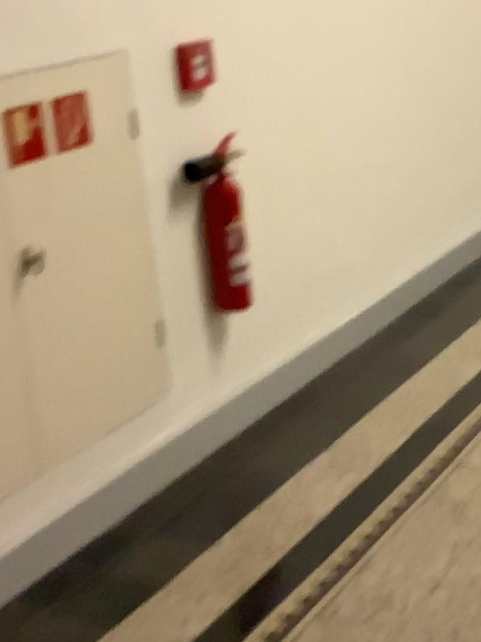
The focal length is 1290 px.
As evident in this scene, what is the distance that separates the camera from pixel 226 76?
3904mm

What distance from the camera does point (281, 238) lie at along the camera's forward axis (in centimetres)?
426

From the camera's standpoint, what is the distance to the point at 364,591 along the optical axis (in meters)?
2.94

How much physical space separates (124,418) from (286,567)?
28.9 inches

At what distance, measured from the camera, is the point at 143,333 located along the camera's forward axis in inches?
143

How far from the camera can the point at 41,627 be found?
301 cm

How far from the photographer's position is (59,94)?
324 cm

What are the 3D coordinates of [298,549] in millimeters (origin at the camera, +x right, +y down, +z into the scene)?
(141, 539, 3160)

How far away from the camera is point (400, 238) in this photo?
193 inches

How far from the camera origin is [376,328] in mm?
4704

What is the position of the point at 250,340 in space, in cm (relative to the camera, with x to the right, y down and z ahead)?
(3, 6, 412)

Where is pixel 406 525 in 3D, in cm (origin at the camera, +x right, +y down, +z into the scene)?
(41, 50, 322)

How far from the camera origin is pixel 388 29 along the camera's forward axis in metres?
4.72
